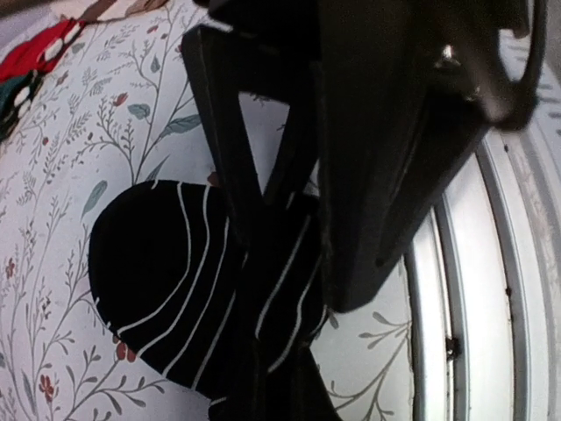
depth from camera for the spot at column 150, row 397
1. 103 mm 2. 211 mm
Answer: 1
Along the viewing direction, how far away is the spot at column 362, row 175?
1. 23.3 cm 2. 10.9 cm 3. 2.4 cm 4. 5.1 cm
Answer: 4
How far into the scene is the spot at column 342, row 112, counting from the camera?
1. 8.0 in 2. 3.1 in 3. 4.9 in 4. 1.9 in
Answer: 4
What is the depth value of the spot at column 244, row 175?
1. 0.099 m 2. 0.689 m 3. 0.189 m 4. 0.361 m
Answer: 1
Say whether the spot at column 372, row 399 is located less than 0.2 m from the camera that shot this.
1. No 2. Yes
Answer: 2
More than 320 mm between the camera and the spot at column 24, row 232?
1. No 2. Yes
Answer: 1
